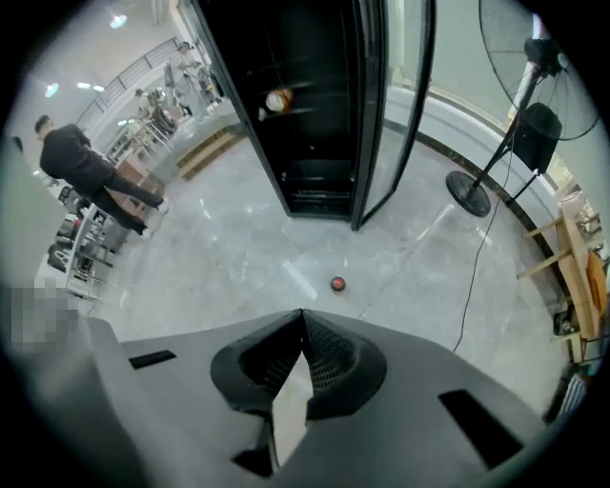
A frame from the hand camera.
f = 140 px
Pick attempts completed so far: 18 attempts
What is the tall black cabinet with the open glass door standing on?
The cabinet is standing on the shiny pale floor.

Judging from the image, how far is the surface at (228, 152) from the floor @ (238, 256)?
55 in

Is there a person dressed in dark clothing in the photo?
Yes, on the left.

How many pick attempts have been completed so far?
18 attempts

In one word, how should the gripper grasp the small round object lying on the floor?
Gently

